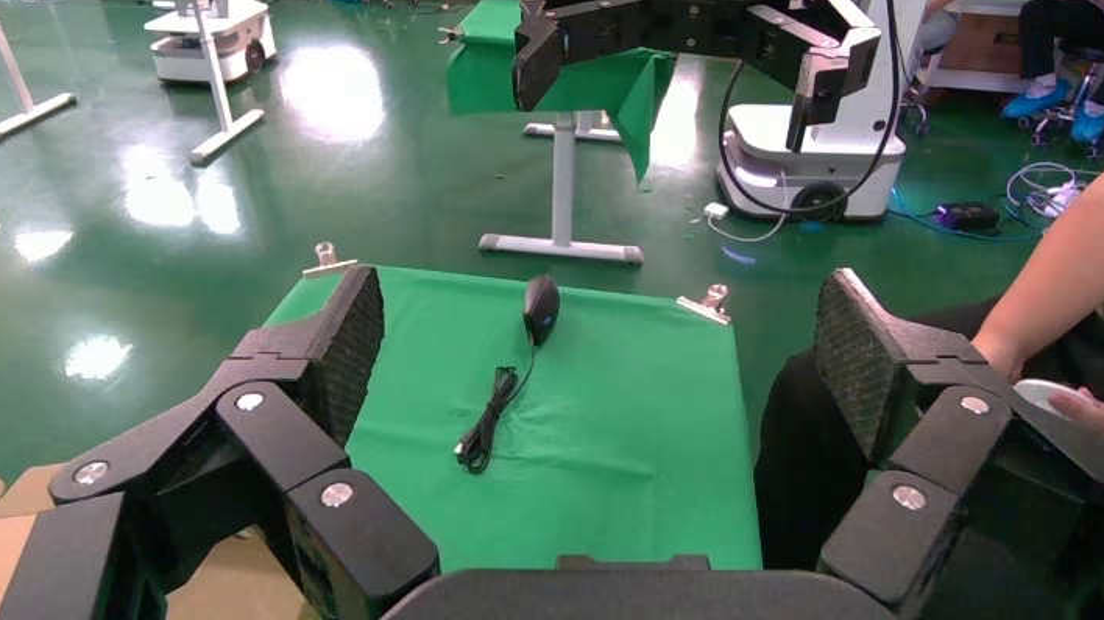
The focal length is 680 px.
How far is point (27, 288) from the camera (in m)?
2.095
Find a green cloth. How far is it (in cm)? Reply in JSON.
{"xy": [613, 483], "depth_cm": 68.9}
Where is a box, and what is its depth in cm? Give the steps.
Pixel: (981, 50)
Edges: (979, 70), (983, 14)
Span in pixels = √((983 − 979)² + (70 − 14)²) = 56 px
Physical span ≈ 24.7 cm
Distance from the camera = focal length × physical span / span in pixels = 680 × 24.7 / 56 = 299.9 cm
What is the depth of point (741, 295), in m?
2.055
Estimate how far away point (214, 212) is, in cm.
250.4
